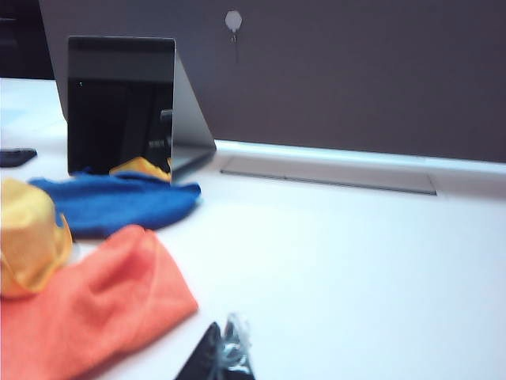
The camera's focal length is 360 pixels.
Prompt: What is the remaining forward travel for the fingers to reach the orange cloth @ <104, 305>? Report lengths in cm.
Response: 14.5 centimeters

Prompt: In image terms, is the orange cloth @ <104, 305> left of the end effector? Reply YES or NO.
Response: YES

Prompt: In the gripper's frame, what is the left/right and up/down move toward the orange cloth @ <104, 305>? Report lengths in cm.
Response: left: 12.3 centimeters, down: 16.2 centimeters

